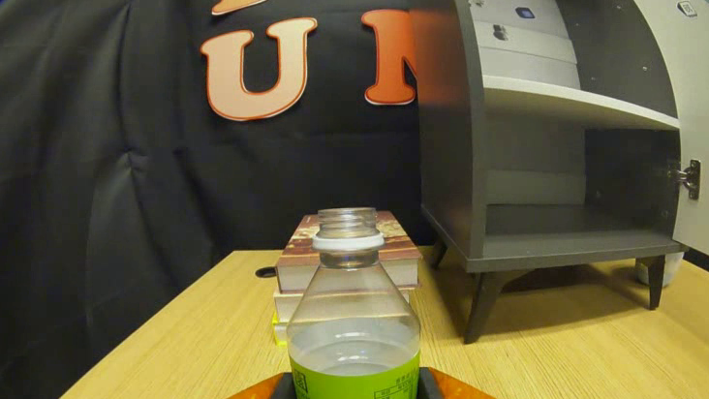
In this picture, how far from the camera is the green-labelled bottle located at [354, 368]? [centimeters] 10
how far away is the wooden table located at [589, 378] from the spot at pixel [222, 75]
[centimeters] 101
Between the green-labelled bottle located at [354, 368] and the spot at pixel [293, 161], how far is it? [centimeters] 70
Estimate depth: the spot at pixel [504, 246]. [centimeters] 32
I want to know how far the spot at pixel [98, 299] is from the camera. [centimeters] 52
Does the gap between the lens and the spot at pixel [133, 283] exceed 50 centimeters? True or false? True.
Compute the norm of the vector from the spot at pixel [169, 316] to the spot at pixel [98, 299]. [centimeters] 35
